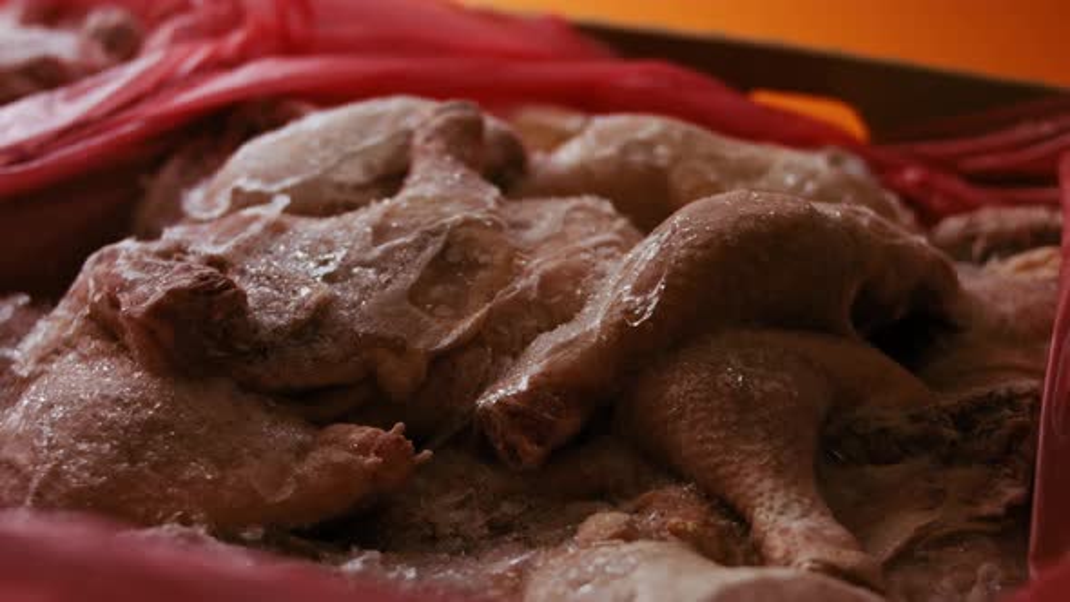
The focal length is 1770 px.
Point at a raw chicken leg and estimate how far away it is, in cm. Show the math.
Location: (713, 298)
Opposite edges: (477, 407), (905, 233)
Apparent size = sqrt((905 - 477)^2 + (407 - 233)^2) = 462 px
Real size: about 17.0 cm
Distance from the camera = focal length * real size / apparent size = 1770 * 17.0 / 462 = 65.1 cm
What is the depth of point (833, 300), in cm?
66.6
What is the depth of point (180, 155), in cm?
85.4
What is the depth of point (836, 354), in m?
0.665
